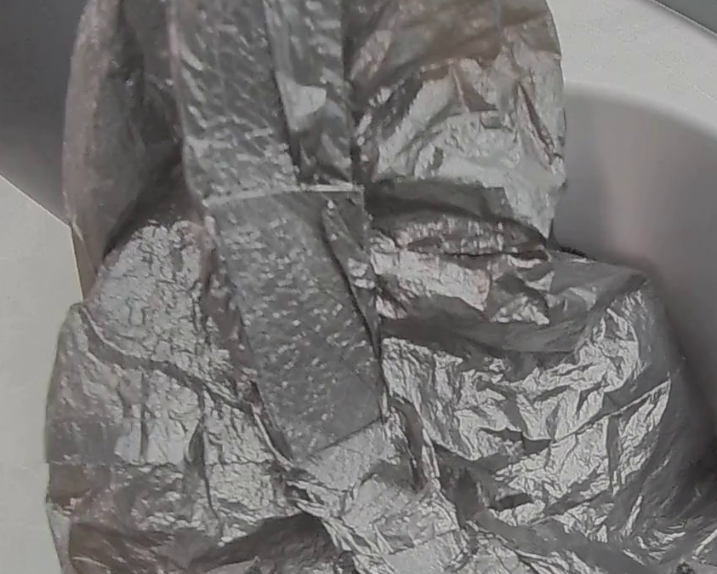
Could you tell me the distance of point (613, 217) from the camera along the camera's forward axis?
0.478 ft

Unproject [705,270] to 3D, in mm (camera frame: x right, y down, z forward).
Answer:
(117, -9, 121)

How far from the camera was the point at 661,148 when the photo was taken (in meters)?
0.114

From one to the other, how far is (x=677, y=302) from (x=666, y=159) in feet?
0.192

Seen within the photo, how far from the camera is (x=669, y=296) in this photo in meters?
0.142

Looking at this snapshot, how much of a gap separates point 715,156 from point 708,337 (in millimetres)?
69

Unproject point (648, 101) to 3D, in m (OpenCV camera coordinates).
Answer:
(0.083, -0.059, 0.110)

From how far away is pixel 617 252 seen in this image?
15.5cm

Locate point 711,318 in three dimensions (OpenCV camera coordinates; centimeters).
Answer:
(12.5, 0.8, 12.5)

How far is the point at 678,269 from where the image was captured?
13.3 cm

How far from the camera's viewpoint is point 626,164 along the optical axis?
0.419 ft

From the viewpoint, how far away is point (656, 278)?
0.478 feet

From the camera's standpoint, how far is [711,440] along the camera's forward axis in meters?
0.125

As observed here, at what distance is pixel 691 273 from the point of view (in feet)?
0.422
